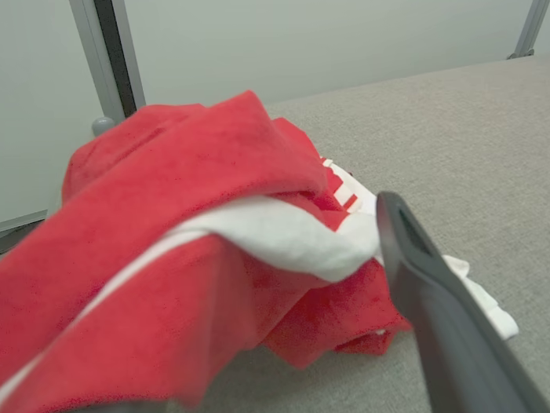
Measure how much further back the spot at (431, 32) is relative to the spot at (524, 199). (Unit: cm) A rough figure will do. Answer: 57 cm.
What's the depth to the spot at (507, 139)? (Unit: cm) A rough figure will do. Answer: 38 cm.
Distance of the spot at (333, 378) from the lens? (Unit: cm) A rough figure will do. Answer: 21 cm.
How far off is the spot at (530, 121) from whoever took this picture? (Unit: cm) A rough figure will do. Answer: 41 cm.
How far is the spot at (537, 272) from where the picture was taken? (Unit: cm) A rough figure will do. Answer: 26 cm.
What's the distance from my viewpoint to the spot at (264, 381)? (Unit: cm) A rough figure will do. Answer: 22 cm.
